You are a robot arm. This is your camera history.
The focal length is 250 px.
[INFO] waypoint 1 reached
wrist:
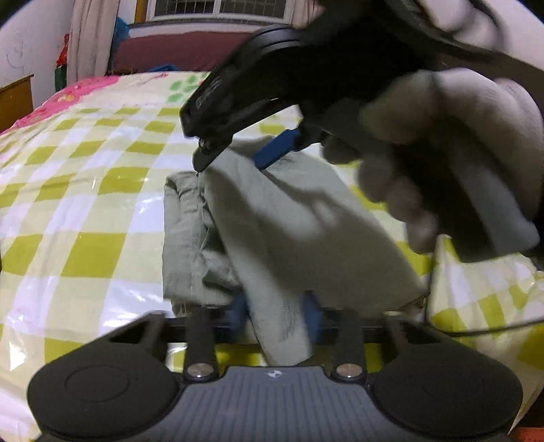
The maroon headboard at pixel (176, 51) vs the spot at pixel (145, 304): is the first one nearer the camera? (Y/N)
N.
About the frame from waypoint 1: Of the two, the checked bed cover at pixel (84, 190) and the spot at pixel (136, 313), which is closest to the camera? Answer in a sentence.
Between the checked bed cover at pixel (84, 190) and the spot at pixel (136, 313), the lens is nearest to the spot at pixel (136, 313).
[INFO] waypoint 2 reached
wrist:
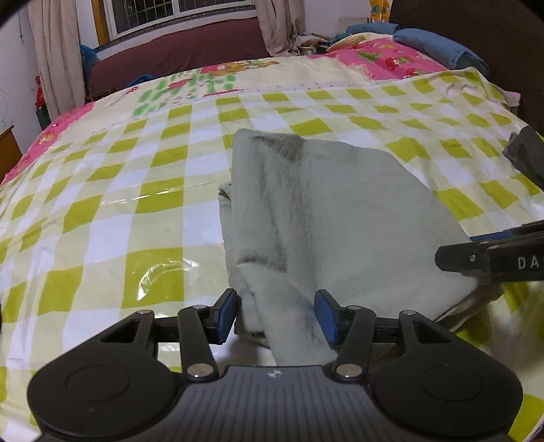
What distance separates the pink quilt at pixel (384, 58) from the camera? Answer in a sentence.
The depth at the pink quilt at pixel (384, 58) is 26.4 in.
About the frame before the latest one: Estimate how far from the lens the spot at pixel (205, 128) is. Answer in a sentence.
The spot at pixel (205, 128) lies at roughly 5.2 in from the camera.
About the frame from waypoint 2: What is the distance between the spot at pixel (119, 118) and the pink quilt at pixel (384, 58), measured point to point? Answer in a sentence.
The distance from the spot at pixel (119, 118) to the pink quilt at pixel (384, 58) is 34.5 in.
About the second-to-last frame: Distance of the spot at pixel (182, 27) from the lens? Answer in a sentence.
The spot at pixel (182, 27) sits 60.4 in from the camera.
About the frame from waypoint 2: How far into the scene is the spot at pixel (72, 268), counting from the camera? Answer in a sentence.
The spot at pixel (72, 268) is at a depth of 7.8 in.
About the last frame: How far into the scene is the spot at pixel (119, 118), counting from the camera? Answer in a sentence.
In camera coordinates, the spot at pixel (119, 118) has a depth of 21.6 in.
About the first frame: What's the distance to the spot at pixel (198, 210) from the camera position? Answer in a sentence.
Measured from the camera, the spot at pixel (198, 210) is 8.5 in away.
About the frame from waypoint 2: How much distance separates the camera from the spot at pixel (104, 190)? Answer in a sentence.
The estimated depth of the spot at pixel (104, 190) from the camera is 11.2 in.
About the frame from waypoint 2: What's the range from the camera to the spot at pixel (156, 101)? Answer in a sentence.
The distance between the lens and the spot at pixel (156, 101) is 24.3 in.
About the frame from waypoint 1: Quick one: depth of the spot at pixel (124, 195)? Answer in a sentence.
The photo places the spot at pixel (124, 195) at a depth of 9.6 in.
